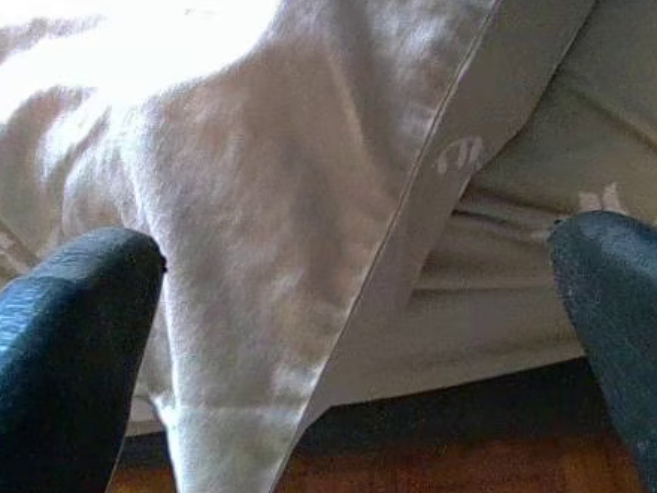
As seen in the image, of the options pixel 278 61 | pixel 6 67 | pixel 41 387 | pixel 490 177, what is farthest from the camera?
pixel 490 177

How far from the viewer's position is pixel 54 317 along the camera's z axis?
0.069 m

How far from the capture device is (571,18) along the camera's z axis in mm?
306

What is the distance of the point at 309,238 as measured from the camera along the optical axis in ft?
0.666

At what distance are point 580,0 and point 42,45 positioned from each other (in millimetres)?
262

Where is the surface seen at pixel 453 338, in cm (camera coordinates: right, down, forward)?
(7.3, 5.3, 35.0)

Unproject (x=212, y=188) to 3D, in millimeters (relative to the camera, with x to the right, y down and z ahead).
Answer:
(-38, -19, 196)

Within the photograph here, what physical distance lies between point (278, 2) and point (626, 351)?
156 mm

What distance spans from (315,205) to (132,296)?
115 millimetres

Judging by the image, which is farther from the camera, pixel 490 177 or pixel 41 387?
pixel 490 177

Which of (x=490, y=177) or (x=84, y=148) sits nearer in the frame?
(x=84, y=148)

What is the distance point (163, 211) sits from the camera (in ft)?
0.654

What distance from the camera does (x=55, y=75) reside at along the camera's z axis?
8.72 inches

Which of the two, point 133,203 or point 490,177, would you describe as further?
point 490,177

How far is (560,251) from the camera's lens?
0.099 metres

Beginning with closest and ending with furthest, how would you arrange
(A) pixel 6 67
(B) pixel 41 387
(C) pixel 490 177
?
(B) pixel 41 387 < (A) pixel 6 67 < (C) pixel 490 177

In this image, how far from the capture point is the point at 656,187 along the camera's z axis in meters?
0.291

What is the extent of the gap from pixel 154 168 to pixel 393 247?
0.090 metres

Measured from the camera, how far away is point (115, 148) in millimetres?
208

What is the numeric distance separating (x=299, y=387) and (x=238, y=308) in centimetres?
3.4

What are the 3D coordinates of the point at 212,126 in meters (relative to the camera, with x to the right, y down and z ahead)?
(-0.037, -0.039, 0.192)

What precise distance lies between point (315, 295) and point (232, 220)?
3.8cm

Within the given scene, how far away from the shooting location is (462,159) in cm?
25.2
